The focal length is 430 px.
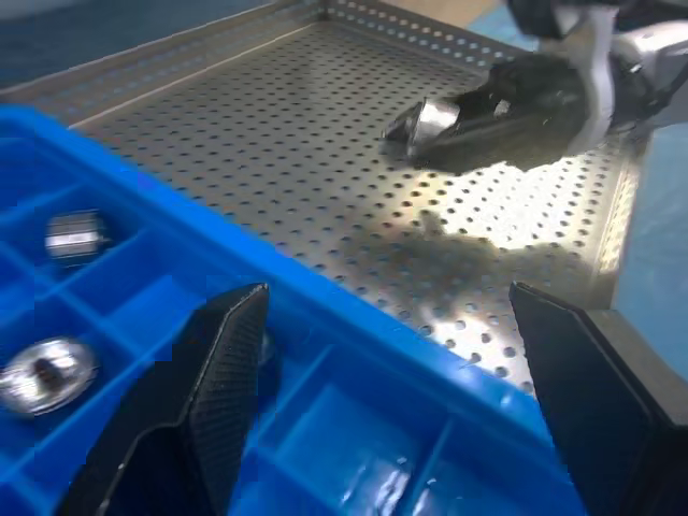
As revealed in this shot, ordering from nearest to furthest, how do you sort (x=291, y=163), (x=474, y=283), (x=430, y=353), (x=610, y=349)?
(x=610, y=349)
(x=430, y=353)
(x=474, y=283)
(x=291, y=163)

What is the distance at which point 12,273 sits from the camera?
208 mm

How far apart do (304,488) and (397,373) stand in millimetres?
53

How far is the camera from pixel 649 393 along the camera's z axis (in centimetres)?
6.0

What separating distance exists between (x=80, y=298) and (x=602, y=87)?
280 mm

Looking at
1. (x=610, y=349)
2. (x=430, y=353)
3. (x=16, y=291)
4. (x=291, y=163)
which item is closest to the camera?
(x=610, y=349)

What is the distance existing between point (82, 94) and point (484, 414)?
1.238 feet

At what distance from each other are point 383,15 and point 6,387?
0.512 m

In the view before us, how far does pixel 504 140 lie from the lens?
0.769 ft

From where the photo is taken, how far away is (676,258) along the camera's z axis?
11.11 inches

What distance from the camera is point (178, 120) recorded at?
0.365 m

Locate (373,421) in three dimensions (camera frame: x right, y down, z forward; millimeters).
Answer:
(13, 72, 186)

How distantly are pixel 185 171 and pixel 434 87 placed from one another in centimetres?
27.3

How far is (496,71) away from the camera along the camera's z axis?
257mm

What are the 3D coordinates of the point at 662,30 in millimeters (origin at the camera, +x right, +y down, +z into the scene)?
(178, -128, 230)

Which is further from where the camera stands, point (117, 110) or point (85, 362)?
point (117, 110)

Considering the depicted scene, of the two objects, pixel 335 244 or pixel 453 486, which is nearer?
pixel 453 486

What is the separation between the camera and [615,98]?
23.0 cm

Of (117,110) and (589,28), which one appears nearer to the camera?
(589,28)

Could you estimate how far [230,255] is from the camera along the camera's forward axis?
0.183 metres

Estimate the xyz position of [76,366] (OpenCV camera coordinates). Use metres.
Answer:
(-0.109, 0.044, 0.170)

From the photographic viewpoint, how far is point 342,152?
34.8 centimetres

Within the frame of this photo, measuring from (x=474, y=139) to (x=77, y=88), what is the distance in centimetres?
31.2
